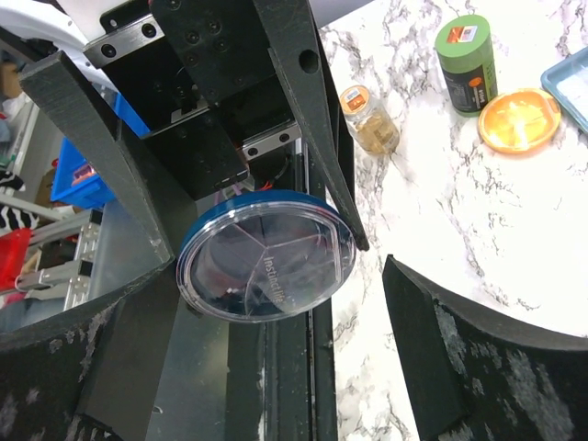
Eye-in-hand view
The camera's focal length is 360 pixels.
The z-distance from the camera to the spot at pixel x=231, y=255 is 14.5 centimetres.
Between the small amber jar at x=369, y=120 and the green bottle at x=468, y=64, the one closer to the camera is the green bottle.
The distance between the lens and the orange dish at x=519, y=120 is 38.4 centimetres.
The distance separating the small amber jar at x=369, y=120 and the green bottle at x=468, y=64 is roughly 11.2 centimetres.
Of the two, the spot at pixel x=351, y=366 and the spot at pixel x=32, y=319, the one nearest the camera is the spot at pixel x=351, y=366.
